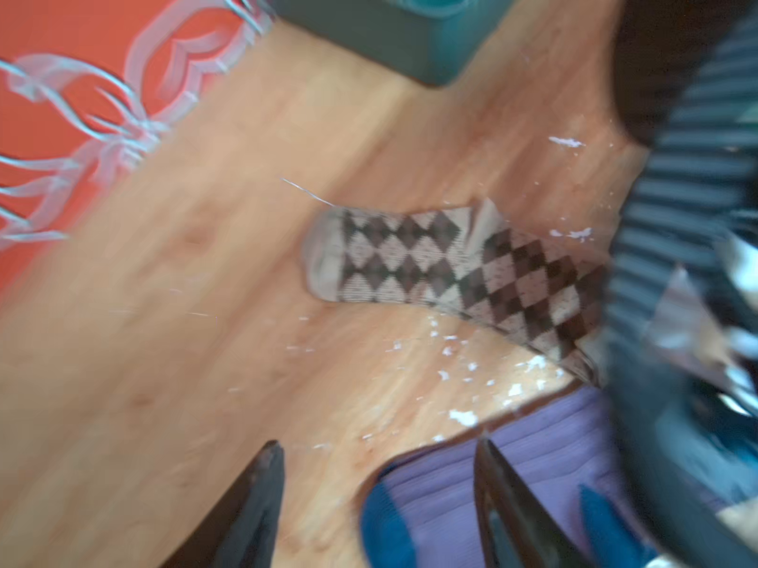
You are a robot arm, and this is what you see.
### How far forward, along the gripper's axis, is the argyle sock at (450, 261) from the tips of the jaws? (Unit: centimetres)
roughly 20.0cm

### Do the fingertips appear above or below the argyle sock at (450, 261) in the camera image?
below

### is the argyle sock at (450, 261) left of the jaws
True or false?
false

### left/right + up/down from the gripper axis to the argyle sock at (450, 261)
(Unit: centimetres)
7.3cm to the right, 3.2cm down

